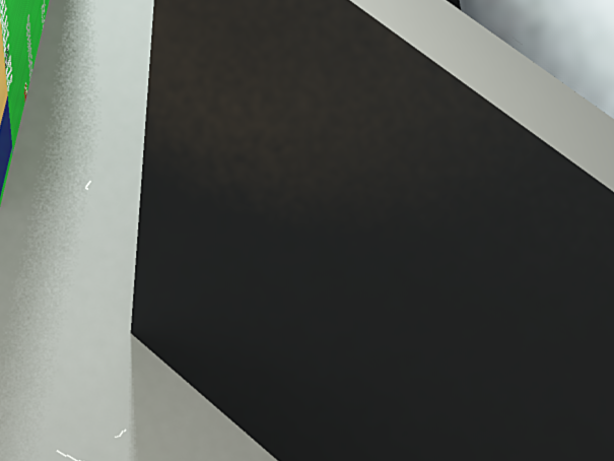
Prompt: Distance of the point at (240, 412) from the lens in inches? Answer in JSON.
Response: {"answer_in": 16.3}

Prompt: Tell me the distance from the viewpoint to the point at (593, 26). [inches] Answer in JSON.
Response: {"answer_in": 10.7}

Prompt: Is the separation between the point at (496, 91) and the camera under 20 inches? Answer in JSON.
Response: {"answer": true}

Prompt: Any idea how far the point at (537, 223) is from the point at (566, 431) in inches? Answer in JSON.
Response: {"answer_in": 2.6}

